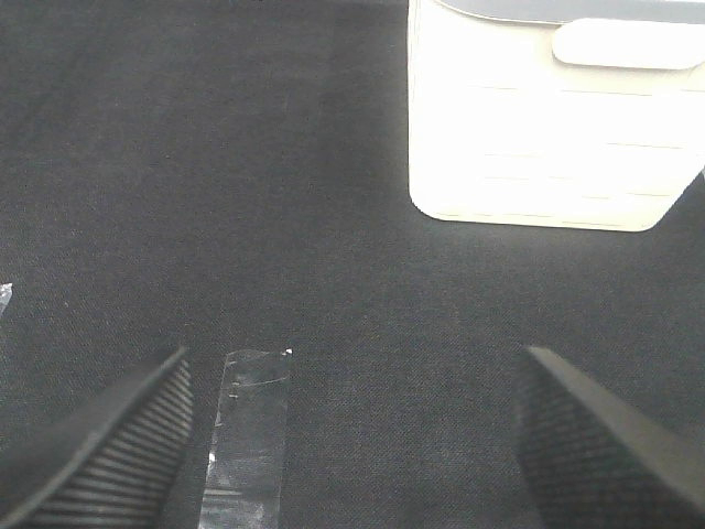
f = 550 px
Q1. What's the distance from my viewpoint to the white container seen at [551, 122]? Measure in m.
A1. 0.375 m

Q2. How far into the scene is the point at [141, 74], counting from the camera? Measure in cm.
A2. 59.0 cm

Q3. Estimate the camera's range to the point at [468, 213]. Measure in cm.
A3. 46.1 cm

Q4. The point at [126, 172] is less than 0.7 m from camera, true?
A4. yes

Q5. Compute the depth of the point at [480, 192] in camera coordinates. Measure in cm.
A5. 43.8 cm

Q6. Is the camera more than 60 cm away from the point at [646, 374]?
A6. no

